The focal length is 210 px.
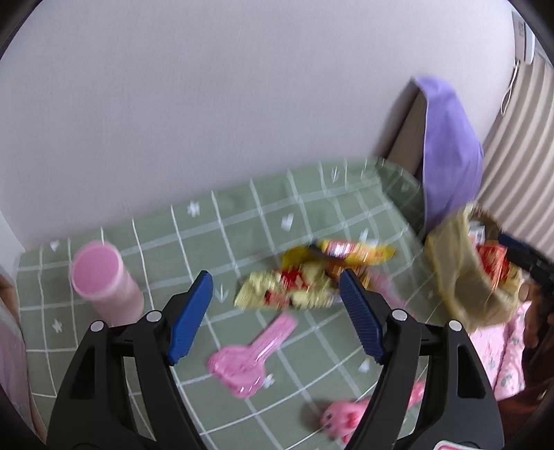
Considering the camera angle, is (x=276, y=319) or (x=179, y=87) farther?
(x=276, y=319)

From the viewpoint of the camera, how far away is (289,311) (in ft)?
0.687

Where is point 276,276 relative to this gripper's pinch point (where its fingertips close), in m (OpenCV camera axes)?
(0.003, 0.022, 0.089)

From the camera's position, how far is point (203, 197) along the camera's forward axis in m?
0.231

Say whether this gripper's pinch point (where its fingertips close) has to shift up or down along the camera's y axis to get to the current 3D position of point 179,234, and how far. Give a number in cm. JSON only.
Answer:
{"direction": "up", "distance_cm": 2.2}

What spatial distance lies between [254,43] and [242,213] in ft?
0.591

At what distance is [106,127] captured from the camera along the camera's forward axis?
126 millimetres

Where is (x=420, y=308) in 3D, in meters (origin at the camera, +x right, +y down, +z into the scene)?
(0.226, 0.133, 0.252)

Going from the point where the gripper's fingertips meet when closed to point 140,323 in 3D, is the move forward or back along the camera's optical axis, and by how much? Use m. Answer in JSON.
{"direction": "back", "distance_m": 0.066}

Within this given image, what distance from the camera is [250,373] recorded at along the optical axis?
0.508ft

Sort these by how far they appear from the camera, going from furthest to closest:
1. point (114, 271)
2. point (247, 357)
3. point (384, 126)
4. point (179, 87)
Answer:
1. point (384, 126)
2. point (247, 357)
3. point (179, 87)
4. point (114, 271)

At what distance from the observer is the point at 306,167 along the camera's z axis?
0.271 meters

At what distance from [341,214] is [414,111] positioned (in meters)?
0.249

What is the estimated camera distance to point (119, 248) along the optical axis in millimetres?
188

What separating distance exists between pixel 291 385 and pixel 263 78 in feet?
0.951

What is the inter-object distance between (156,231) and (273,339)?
0.165 m

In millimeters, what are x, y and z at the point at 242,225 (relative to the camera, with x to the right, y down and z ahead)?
(-36, 3, 239)

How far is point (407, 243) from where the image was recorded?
299 millimetres

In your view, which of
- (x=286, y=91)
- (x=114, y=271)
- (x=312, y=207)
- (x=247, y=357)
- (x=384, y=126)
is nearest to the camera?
(x=114, y=271)

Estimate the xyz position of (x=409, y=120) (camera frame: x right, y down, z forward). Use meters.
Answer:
(0.247, -0.187, 0.299)

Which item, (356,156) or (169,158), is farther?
(356,156)

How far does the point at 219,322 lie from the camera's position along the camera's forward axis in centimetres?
18.1

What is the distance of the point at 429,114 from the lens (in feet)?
0.837

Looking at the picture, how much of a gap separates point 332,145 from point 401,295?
0.802 ft

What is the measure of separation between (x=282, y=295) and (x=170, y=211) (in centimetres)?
14.9

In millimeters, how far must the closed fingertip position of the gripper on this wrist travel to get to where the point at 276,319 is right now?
93

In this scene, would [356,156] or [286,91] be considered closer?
[286,91]
